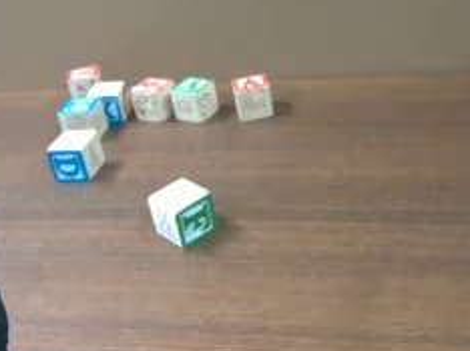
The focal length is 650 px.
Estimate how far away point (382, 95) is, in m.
0.60
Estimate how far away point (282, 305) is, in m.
0.37
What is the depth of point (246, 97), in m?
0.58
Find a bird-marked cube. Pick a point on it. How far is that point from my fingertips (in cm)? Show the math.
Where the fingertips would meet: pixel (320, 331), depth ≈ 9.5 cm
Bird-marked cube: pixel (75, 153), depth ≈ 50.2 cm
Ahead = object depth − fingertip depth = 50.2 − 9.5 = 40.7 cm
Right of the fingertips ≈ -18.9 cm
Down from the fingertips ≈ 1.3 cm
Straight-line distance = √(ahead² + right² + down²) = √(40.7² + (-18.9)² + 1.3²) = 44.9 cm
